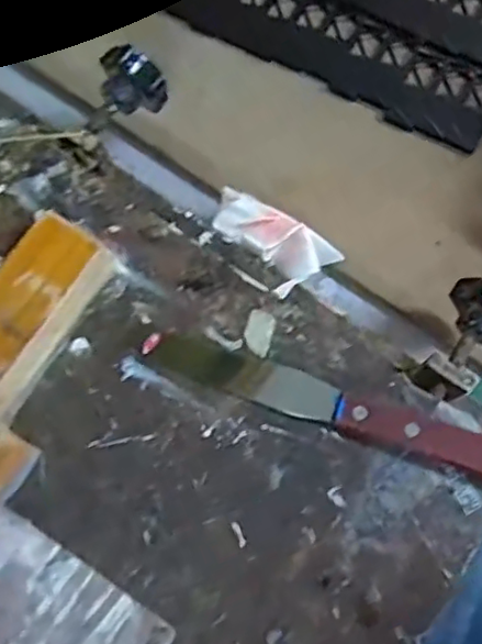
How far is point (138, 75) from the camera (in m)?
0.345
